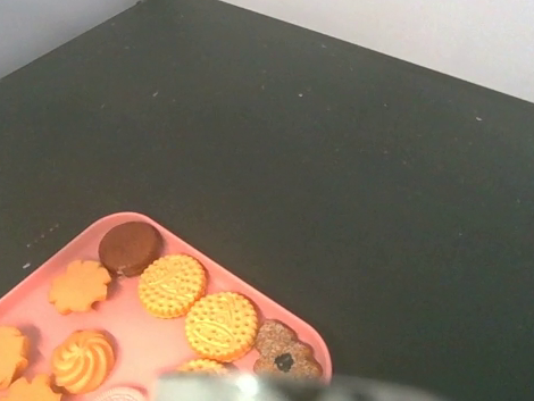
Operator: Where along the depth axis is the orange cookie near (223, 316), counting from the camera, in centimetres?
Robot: 32.3 cm
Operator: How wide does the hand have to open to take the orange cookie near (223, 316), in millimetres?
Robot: 47 mm
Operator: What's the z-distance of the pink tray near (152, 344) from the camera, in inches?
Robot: 12.8 in
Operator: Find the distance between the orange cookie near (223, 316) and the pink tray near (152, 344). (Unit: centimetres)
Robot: 5.1 cm
